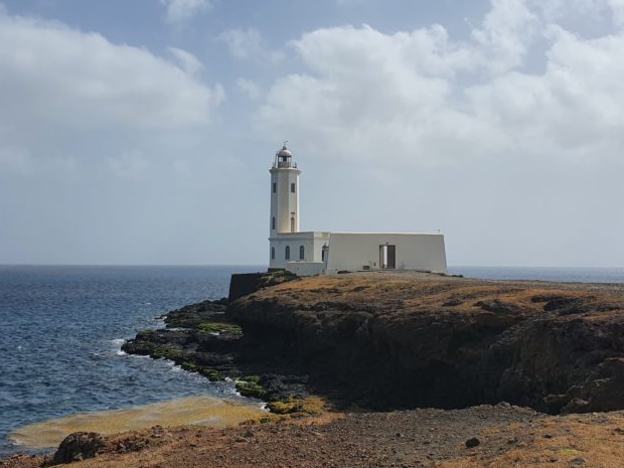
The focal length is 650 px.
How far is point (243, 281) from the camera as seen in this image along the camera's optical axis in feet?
200

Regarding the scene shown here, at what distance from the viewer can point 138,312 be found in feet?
261

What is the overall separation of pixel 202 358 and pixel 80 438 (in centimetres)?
2339

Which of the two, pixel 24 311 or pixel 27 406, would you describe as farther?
pixel 24 311

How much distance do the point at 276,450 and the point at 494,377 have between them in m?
11.1

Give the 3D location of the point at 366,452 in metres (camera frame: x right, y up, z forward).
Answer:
(1.16, -4.61, 13.65)

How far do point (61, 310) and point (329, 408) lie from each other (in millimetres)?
61520

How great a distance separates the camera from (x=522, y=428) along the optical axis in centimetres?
1376

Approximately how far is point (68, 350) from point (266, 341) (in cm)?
1454

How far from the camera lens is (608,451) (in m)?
10.9

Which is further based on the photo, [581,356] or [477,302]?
[477,302]

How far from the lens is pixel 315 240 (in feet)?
195

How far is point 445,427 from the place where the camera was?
1587 centimetres

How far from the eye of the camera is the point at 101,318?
70379 mm

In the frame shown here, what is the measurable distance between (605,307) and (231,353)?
25511 millimetres

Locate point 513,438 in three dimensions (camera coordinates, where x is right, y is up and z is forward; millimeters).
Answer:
(4020, -4077, 12772)

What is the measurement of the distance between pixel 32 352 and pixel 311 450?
3665 cm

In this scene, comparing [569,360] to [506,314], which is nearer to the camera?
[569,360]

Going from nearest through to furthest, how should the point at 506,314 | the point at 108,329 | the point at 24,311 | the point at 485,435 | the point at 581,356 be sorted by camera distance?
1. the point at 485,435
2. the point at 581,356
3. the point at 506,314
4. the point at 108,329
5. the point at 24,311

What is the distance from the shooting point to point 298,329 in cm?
3689

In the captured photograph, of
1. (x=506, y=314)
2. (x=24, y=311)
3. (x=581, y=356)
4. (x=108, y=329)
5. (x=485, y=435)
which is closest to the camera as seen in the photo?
(x=485, y=435)

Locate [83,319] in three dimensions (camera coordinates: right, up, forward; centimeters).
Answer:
(-2380, -899, 6888)

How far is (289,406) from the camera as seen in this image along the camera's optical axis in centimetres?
2690
